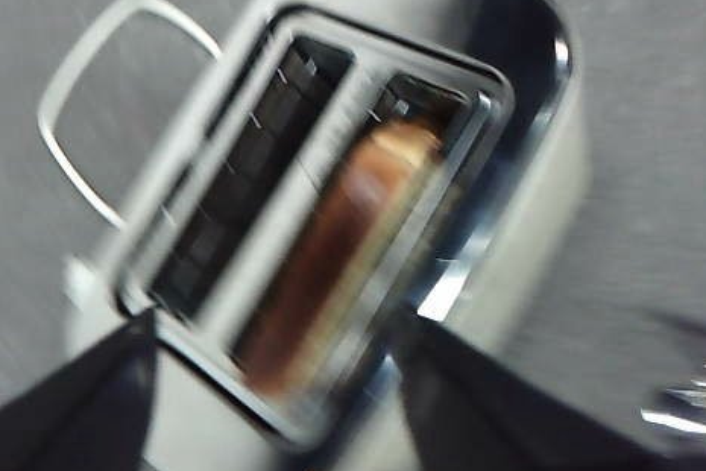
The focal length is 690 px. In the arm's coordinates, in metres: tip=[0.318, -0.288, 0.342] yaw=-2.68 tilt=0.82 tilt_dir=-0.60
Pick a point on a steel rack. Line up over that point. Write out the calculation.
Steel rack: pixel (699, 406)
Where the gripper would land: (544, 404)
Offset right in the image ≈ 0.077 m
Offset up in the image ≈ -0.003 m
Image right, in the arm's axes = (cos(yaw), sin(yaw)) = (cos(-2.68), sin(-2.68)) = (-0.895, -0.445)
Image up, in the arm's axes = (-sin(yaw), cos(yaw)) = (0.445, -0.895)
Move = offset right × image right + offset up × image up = 0.077 × (-0.895, -0.445) + (-0.003) × (0.445, -0.895) = (-0.070, -0.032) m
Goal = tip + move = (0.318, -0.288) + (-0.070, -0.032) = (0.248, -0.320) m
Distance to move = √((-0.070)² + (-0.032)²) = 0.077 m
Already lined up (within 0.02 m)? 0.077 ≥ 0.02, so no
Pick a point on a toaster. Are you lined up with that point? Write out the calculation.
Toaster: pixel (387, 204)
Where the gripper would land: (544, 404)
Offset right in the image ≈ -0.018 m
Offset up in the image ≈ 0.066 m
Image right, in the arm's axes = (cos(yaw), sin(yaw)) = (cos(-2.68), sin(-2.68)) = (-0.895, -0.445)
Image up, in the arm's axes = (-sin(yaw), cos(yaw)) = (0.445, -0.895)
Move = offset right × image right + offset up × image up = -0.018 × (-0.895, -0.445) + 0.066 × (0.445, -0.895) = (0.045, -0.051) m
Goal = tip + move = (0.318, -0.288) + (0.045, -0.051) = (0.363, -0.339) m
Distance to move = √(0.045² + (-0.051)²) = 0.068 m
Lined up (within 0.02 m)? 0.068 ≥ 0.02, so no
